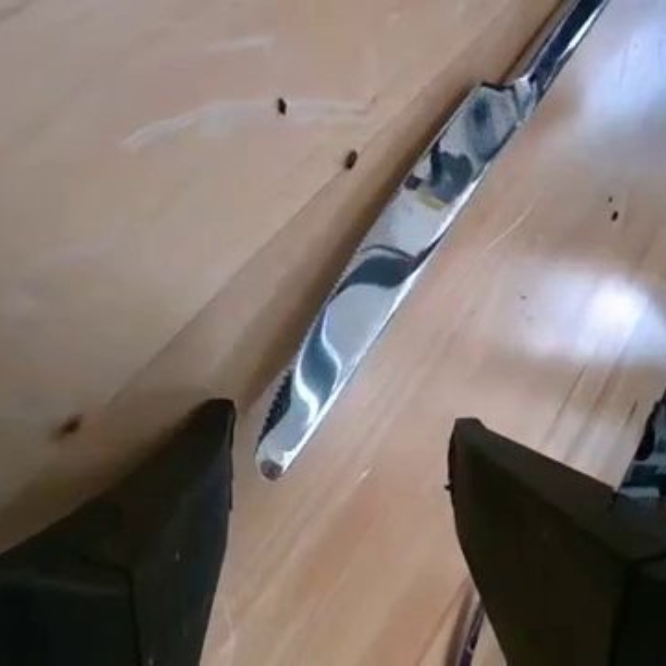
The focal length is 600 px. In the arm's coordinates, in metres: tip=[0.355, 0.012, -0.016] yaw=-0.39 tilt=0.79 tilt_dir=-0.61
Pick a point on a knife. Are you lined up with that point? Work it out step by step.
Knife: at (380, 298)
Going straight down, the gripper lands at: (298, 420)
Error right in the picture ≈ 0.022 m
Error up in the picture ≈ 0.019 m
Picture right, in the arm's axes = (cos(yaw), sin(yaw)) = (cos(-0.39), sin(-0.39)) = (0.925, -0.380)
Picture up, in the arm's axes = (-sin(yaw), cos(yaw)) = (0.380, 0.925)
Move = error right * picture right + error up * picture up = 0.022 * (0.925, -0.380) + 0.019 * (0.380, 0.925) = (0.028, 0.009) m
Target = tip + move = (0.355, 0.012) + (0.028, 0.009) = (0.383, 0.021) m
Length of the move = sqrt(0.028^2 + 0.009^2) = 0.029 m
Lined up (within 0.02 m)? 0.029 >= 0.02, so no
